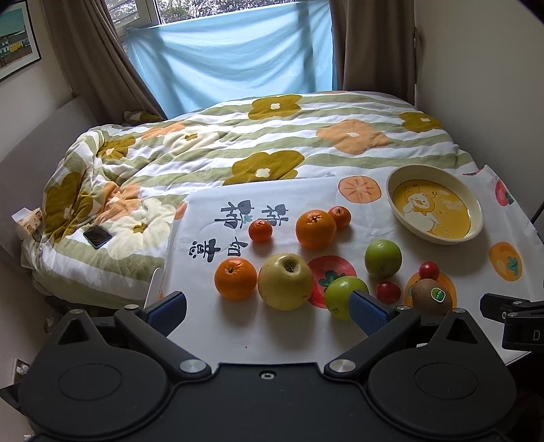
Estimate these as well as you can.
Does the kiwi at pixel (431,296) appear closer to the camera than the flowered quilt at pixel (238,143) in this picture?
Yep.
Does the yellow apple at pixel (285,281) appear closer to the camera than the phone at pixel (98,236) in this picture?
Yep.
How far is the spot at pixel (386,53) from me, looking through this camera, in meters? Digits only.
1.128
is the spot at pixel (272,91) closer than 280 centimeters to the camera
Yep.
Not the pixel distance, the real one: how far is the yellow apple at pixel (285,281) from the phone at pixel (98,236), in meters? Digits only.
0.790
